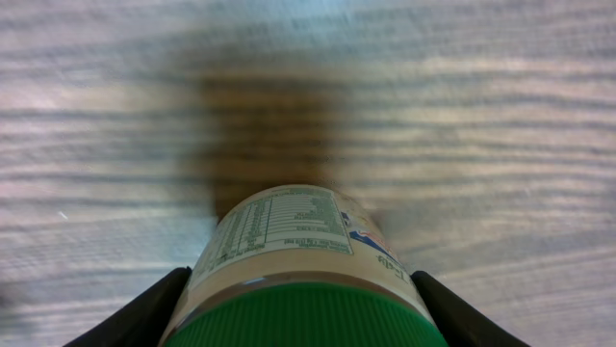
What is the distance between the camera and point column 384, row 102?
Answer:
about 11.0 centimetres
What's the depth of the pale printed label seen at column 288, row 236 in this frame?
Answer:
about 7.7 centimetres
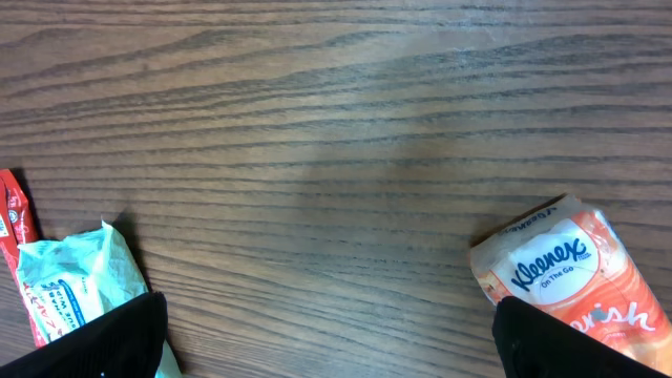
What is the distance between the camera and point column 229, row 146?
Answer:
about 17.8 centimetres
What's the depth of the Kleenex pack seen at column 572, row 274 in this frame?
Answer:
about 12.6 centimetres
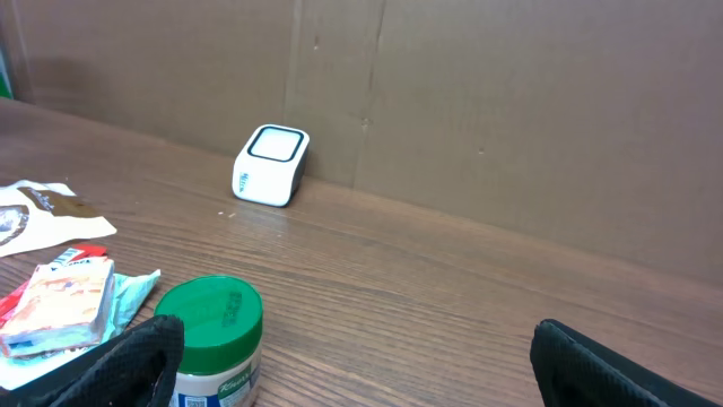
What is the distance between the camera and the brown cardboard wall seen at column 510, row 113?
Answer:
about 54.4 centimetres
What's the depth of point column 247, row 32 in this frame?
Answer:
about 61.6 centimetres
